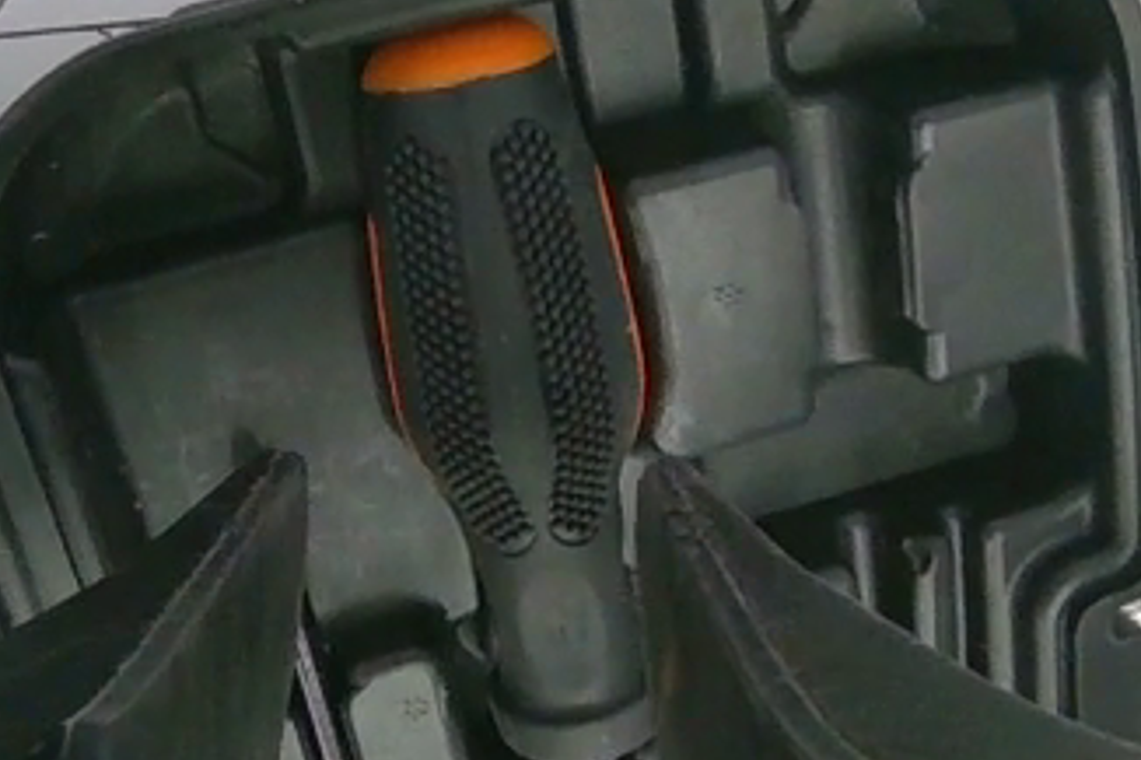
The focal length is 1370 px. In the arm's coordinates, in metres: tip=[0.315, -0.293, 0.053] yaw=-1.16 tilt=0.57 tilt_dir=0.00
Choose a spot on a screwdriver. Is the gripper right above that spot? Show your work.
Screwdriver: pixel (502, 281)
Where the gripper would land: (432, 427)
Error right in the picture ≈ 0.009 m
Error up in the picture ≈ 0.018 m
Picture right, in the arm's axes = (cos(yaw), sin(yaw)) = (cos(-1.16), sin(-1.16)) = (0.399, -0.917)
Picture up, in the arm's axes = (-sin(yaw), cos(yaw)) = (0.917, 0.399)
Move = error right · picture right + error up · picture up = 0.009 · (0.399, -0.917) + 0.018 · (0.917, 0.399) = (0.020, -0.001) m
Target = tip + move = (0.315, -0.293) + (0.020, -0.001) = (0.335, -0.294) m
Length of the move = √(0.020² + (-0.001)²) = 0.02002 m
Lined up (within 0.02 m)? 0.02002 ≥ 0.02, so no
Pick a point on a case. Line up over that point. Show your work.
Case: pixel (876, 120)
Where the gripper would land: (432, 427)
Error right in the picture ≈ 0.060 m
Error up in the picture ≈ 0.033 m
Picture right, in the arm's axes = (cos(yaw), sin(yaw)) = (cos(-1.16), sin(-1.16)) = (0.399, -0.917)
Picture up, in the arm's axes = (-sin(yaw), cos(yaw)) = (0.917, 0.399)
Move = error right · picture right + error up · picture up = 0.060 · (0.399, -0.917) + 0.033 · (0.917, 0.399) = (0.054, -0.042) m
Target = tip + move = (0.315, -0.293) + (0.054, -0.042) = (0.369, -0.335) m
Length of the move = √(0.054² + (-0.042)²) = 0.068 m
Lined up already (within 0.02 m)? 0.068 ≥ 0.02, so no
